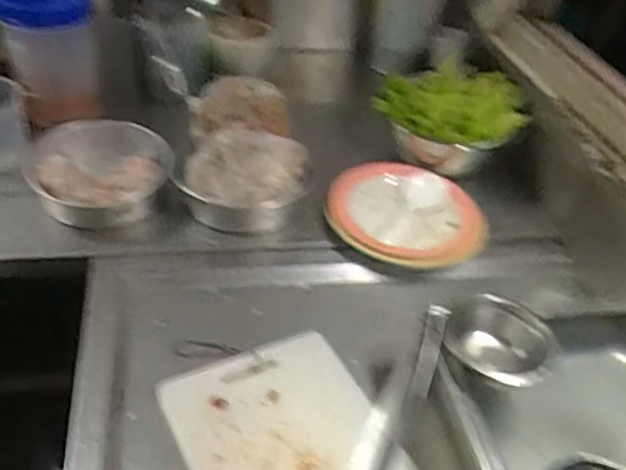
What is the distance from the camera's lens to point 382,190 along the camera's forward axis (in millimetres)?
1071

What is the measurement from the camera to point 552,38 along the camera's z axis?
1152mm

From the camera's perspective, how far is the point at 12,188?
41.21 inches

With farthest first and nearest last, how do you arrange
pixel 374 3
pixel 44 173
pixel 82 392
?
1. pixel 374 3
2. pixel 44 173
3. pixel 82 392

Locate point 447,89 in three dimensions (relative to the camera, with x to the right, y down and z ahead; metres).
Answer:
(0.259, -0.280, 1.194)

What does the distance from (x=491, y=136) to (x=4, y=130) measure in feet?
2.79

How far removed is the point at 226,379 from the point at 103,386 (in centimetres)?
14.9

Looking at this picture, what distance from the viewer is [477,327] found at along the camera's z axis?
0.78 metres

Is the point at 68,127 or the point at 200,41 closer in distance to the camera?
the point at 68,127

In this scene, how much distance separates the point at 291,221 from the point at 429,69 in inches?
22.86

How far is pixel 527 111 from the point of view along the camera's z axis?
119.3 centimetres

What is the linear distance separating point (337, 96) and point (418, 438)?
50.63 inches

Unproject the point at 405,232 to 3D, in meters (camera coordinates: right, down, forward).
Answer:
(0.153, -0.004, 1.024)

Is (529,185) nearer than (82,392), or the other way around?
(82,392)

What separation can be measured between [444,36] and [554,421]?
2.866 feet

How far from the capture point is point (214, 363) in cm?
80.3

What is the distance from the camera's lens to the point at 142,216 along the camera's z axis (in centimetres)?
98.3

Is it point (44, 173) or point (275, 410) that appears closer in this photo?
point (275, 410)

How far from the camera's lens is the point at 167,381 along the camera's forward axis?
770 mm

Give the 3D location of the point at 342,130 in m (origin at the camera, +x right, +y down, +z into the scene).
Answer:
(0.067, -0.238, 1.411)

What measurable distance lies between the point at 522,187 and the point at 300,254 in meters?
0.44

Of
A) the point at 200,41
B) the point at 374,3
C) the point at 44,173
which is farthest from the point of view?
the point at 374,3

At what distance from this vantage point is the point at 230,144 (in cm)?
100.2
